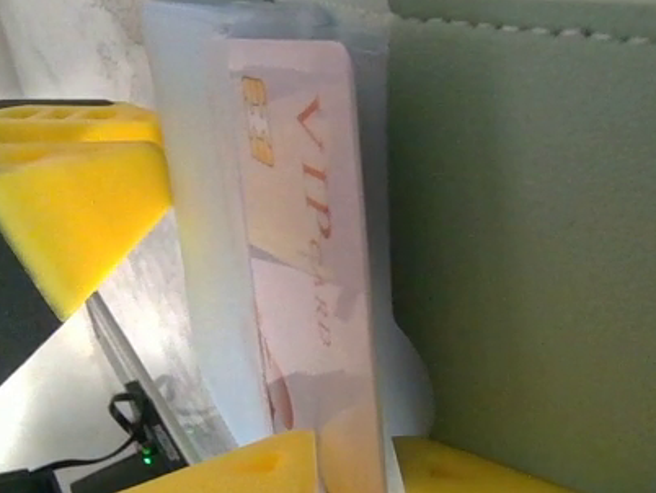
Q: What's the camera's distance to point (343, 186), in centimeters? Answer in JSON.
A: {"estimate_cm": 7.0}
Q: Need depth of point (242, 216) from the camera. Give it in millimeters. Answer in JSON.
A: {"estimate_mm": 105}
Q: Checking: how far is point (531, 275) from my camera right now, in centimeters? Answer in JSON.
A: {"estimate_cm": 6.8}
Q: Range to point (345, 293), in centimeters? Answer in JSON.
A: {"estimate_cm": 7.6}
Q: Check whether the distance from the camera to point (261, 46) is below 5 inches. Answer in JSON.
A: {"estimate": true}
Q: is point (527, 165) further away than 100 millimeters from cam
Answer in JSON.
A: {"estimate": false}
